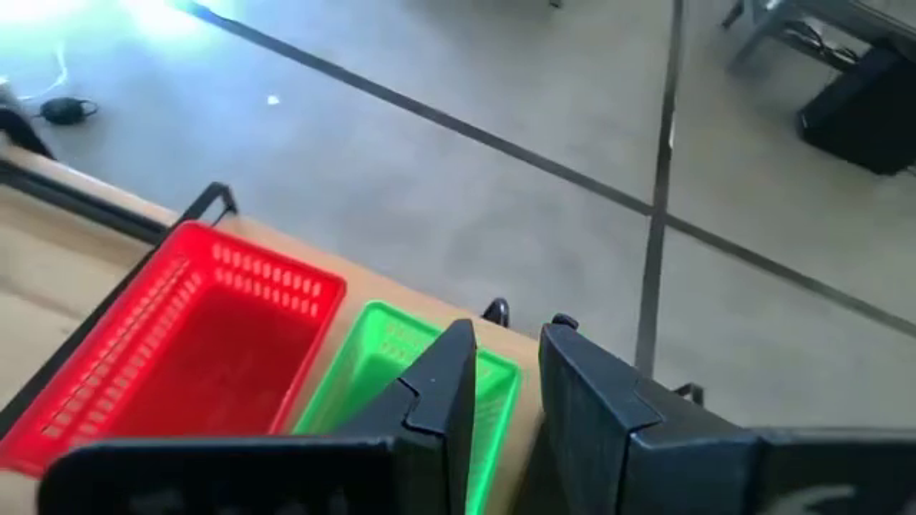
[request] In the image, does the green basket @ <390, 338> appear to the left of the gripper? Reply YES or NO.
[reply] YES.
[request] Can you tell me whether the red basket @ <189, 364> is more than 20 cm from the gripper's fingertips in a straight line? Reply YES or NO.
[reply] YES.
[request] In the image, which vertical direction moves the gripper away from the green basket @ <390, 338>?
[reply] Up.
